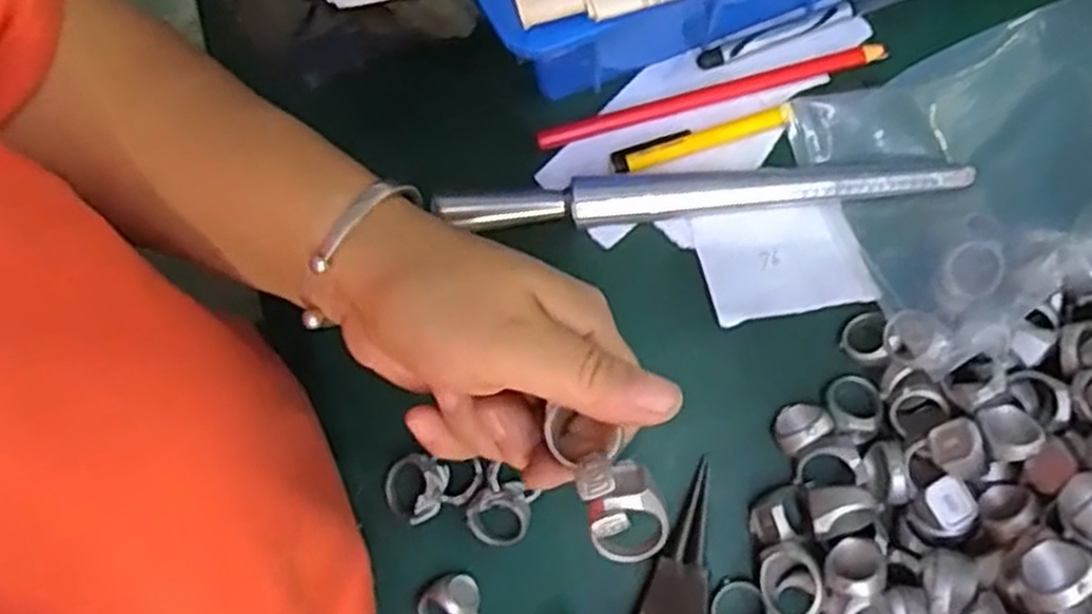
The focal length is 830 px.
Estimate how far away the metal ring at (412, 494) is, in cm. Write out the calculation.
Edge pixels: (415, 453), (415, 526)
Physical size parallel to the image plane ≈ 3.0 cm
Size in the image = 526 - 453 = 73 px
Depth = focal length * physical size / size in the image = 830 * 3.0 / 73 = 34.1 cm
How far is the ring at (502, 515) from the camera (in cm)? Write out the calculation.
Edge pixels: (464, 514), (531, 514)
Physical size parallel to the image plane ≈ 2.7 cm
Size in the image = 531 - 464 = 67 px
Depth = focal length * physical size / size in the image = 830 * 2.7 / 67 = 33.4 cm
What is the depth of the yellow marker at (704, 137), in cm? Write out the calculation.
Edge pixels: (613, 167), (791, 113)
Physical size parallel to the image plane ≈ 8.6 cm
Size in the image = sqrt((791 - 613)^2 + (167 - 113)^2) = 186 px
Depth = focal length * physical size / size in the image = 830 * 8.6 / 186 = 38.4 cm
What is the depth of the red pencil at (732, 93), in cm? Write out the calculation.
Edge pixels: (536, 144), (884, 49)
Physical size parallel to the image plane ≈ 16.8 cm
Size in the image = sqrt((884 - 536)^2 + (144 - 49)^2) = 361 px
Depth = focal length * physical size / size in the image = 830 * 16.8 / 361 = 38.6 cm
